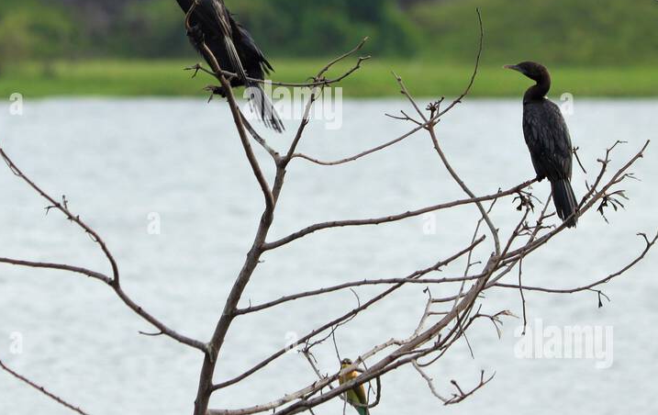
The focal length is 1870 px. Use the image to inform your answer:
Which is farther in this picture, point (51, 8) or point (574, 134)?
point (51, 8)

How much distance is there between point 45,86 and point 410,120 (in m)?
34.4

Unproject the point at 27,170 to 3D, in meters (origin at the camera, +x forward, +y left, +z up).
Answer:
(30.14, 4.89, 0.60)

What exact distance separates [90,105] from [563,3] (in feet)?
36.0

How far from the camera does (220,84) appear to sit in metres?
4.53

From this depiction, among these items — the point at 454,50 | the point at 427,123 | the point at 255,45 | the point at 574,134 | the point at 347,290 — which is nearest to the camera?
the point at 427,123

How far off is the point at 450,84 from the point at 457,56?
4719 millimetres

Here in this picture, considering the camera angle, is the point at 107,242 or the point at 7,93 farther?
the point at 7,93

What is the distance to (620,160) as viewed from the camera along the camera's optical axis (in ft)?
108

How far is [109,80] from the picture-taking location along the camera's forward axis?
38.5 metres

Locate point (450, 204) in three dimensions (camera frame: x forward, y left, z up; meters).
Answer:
(4.23, -0.27, 0.01)

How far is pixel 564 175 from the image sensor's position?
228 inches

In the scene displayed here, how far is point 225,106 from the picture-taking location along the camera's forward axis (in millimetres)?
38232

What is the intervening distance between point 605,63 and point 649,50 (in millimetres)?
1014

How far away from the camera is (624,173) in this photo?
4632mm

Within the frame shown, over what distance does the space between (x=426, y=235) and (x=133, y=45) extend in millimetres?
17704

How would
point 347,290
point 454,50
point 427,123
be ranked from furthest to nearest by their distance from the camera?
point 454,50, point 347,290, point 427,123

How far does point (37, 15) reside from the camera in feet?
134

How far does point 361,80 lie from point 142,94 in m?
4.83

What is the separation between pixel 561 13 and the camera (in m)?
42.2

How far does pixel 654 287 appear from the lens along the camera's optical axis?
69.6 ft

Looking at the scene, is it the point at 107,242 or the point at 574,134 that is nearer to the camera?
the point at 107,242

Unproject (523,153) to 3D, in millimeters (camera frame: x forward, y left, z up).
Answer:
(33185, -3450, 953)
